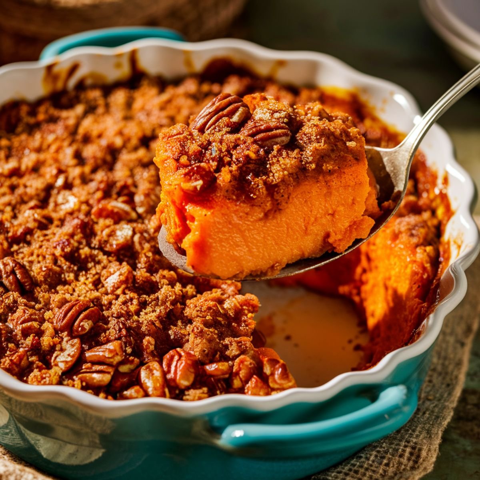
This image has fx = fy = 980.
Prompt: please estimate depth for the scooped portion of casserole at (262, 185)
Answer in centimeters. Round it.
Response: The camera is 38 cm from the scooped portion of casserole at (262, 185).

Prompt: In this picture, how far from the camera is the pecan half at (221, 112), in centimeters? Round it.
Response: Close to 40 cm.

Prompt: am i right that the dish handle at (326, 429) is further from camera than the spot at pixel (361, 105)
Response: No

